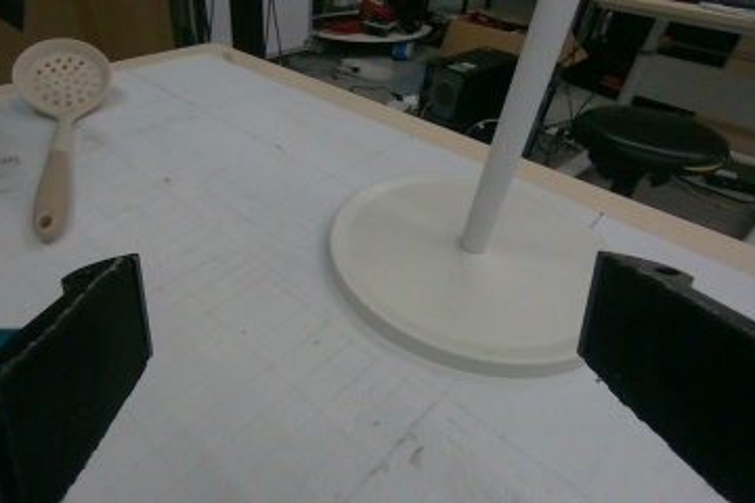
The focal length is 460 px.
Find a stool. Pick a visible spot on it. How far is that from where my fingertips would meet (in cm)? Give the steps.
Where the fingertips would meet: at (350, 277), depth ≈ 11.2 cm
Stool: at (642, 141), depth ≈ 98.2 cm
Forward = object depth − fingertip depth = 98.2 − 11.2 = 87.0 cm
Right of the fingertips ≈ 70.5 cm
Down from the fingertips ≈ -24.4 cm
Straight-line distance = √(forward² + right² + down²) = √(87.0² + 70.5² + (-24.4)²) = 114.6 cm
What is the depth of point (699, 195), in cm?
174.8
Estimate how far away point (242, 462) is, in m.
0.213
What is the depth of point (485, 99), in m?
1.697
